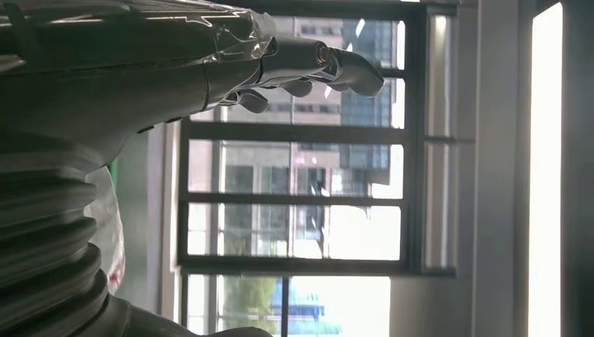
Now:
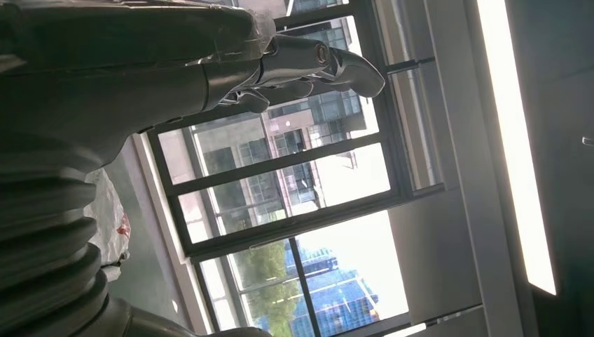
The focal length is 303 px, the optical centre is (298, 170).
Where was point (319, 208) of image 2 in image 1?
[321, 254]
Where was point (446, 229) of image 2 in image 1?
[447, 316]
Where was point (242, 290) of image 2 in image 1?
[221, 313]
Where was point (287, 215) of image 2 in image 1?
[288, 250]
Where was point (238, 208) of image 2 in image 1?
[242, 230]
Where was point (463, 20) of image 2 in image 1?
[513, 111]
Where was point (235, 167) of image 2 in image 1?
[252, 188]
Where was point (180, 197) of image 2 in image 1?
[190, 204]
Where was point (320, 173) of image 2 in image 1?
[331, 216]
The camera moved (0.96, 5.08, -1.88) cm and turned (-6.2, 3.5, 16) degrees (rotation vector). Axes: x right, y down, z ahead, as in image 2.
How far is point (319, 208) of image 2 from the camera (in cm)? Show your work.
Match in image 1: (321, 254)
Lens distortion: small
With the camera's turn undone = (321, 254) rotated by (6.2, -3.5, -16) degrees = (320, 213)
Disparity in y = 213 - 208 = 5 px, too small to triangulate
Depth: about 286.1 cm
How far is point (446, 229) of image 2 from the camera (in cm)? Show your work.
Match in image 1: (447, 316)
Lens distortion: small
With the camera's turn undone = (447, 316) rotated by (6.2, -3.5, -16) degrees = (447, 234)
Disparity in y = 234 - 229 = 5 px, too small to triangulate
Depth: about 286.6 cm
